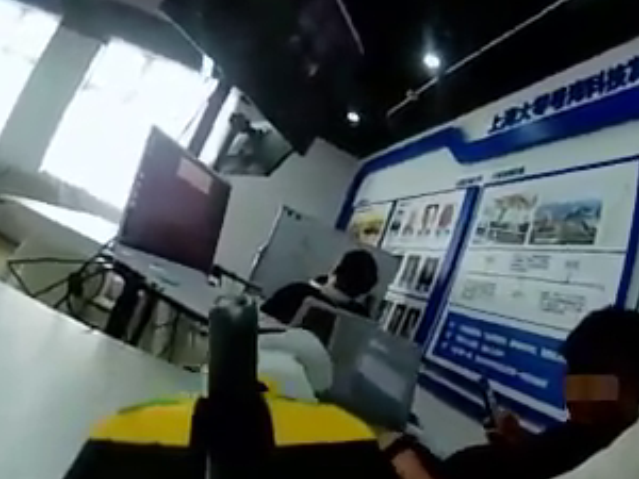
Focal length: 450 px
[request] Quick one: pixel column 282, row 230 or pixel column 22, row 9, which is farther out from the camera? Use a full sentence.
[reply] Between pixel column 282, row 230 and pixel column 22, row 9, the one that lies farther from the camera is pixel column 22, row 9.
[request] Quick one: pixel column 441, row 260 or pixel column 352, row 192, which is farther out from the camera? Use a full sentence.
[reply] Between pixel column 441, row 260 and pixel column 352, row 192, the one that lies farther from the camera is pixel column 352, row 192.
[request] does pixel column 378, row 158 sit further than 2 m away from the lens
Reply YES or NO.
[reply] YES
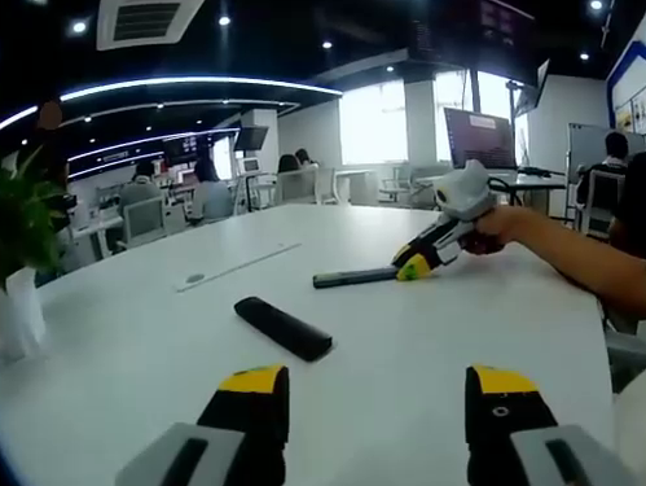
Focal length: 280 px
[request] Quick one: pixel column 332, row 144 or pixel column 352, row 392, which is farther out from the camera? Use a full sentence.
[reply] Between pixel column 332, row 144 and pixel column 352, row 392, the one that lies farther from the camera is pixel column 332, row 144.
[request] Quick one: pixel column 574, row 113 or pixel column 480, row 276, which is farther out from the camera? Use a full sentence.
[reply] Between pixel column 574, row 113 and pixel column 480, row 276, the one that lies farther from the camera is pixel column 574, row 113.
[request] does pixel column 381, row 143 sit further than 4 m away from the lens
Reply YES or NO.
[reply] YES
